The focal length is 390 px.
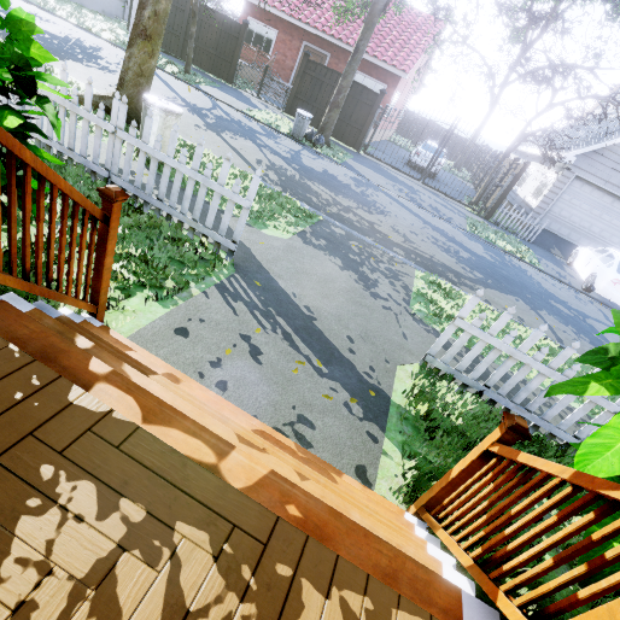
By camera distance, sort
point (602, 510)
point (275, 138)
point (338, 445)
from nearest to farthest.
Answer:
point (602, 510)
point (338, 445)
point (275, 138)

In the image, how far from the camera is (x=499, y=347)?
14.6 feet

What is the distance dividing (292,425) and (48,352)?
187 centimetres

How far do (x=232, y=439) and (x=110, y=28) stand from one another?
2330 cm

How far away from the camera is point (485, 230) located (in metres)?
15.5

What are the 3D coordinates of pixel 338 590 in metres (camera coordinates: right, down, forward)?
(0.11, 1.08, 1.43)

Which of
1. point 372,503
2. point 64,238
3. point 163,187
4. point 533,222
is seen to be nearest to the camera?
point 64,238

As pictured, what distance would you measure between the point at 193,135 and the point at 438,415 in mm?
9002

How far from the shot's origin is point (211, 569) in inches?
51.1

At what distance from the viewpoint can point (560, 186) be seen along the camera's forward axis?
18.6 meters

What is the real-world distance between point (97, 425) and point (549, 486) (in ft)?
6.52

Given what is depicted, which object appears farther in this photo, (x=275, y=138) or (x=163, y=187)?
(x=275, y=138)

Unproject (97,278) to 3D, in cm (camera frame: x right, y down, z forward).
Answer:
(-156, -23, 275)

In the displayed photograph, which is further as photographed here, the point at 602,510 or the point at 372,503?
the point at 372,503

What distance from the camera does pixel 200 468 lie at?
5.21 feet

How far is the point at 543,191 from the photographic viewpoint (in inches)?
775

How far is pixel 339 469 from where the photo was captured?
9.57 ft

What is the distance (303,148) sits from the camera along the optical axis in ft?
47.8

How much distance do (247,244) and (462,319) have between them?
311 centimetres

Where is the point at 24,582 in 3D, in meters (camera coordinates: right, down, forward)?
(-0.85, 0.81, 1.05)

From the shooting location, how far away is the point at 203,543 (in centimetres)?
136

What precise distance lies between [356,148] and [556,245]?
33.4ft
